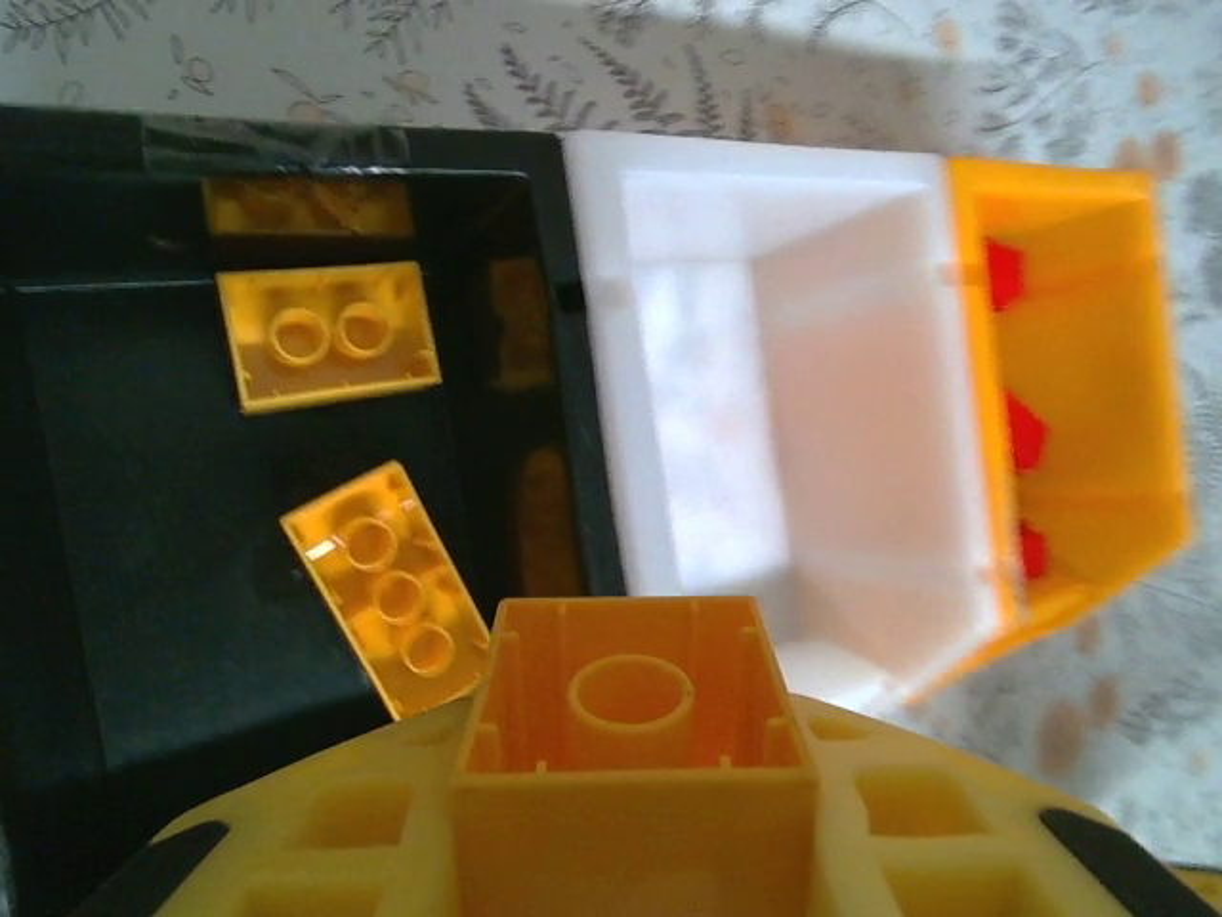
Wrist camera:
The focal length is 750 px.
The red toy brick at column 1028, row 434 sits 31 centimetres from the camera.
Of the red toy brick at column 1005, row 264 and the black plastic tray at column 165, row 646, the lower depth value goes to the black plastic tray.
